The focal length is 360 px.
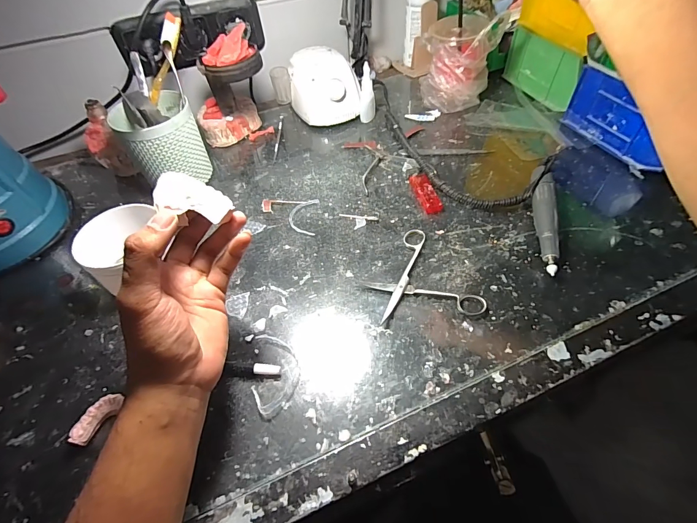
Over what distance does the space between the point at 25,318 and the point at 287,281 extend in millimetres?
298

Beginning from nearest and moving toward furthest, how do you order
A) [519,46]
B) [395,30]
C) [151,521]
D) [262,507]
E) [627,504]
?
[151,521] → [262,507] → [519,46] → [395,30] → [627,504]

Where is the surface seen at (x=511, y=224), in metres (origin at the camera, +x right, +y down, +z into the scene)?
(0.202, -0.045, 0.442)

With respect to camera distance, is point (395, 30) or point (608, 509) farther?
point (608, 509)

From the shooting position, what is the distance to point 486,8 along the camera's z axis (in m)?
0.656

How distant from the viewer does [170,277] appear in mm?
284

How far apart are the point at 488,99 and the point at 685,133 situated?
44.6 centimetres

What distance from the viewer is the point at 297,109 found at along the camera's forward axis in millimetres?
613

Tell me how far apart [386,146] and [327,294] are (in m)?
0.287

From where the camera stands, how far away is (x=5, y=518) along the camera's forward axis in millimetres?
280

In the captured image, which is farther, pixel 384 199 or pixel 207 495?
pixel 384 199

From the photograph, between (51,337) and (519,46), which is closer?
(51,337)

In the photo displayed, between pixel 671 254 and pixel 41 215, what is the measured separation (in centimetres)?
76.0

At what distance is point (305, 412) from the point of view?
31.4 centimetres

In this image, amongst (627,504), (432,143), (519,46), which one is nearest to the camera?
(432,143)

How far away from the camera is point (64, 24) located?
0.507 m

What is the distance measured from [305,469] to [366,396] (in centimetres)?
7.6

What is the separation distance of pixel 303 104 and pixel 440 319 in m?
0.431

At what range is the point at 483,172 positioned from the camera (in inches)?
19.94

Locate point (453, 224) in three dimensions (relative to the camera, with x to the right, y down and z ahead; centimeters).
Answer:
(13.2, -4.6, 44.7)

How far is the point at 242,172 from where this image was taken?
0.541m

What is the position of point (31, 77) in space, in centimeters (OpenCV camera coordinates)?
(-54.0, -31.3, 60.8)

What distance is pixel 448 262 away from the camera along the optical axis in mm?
410
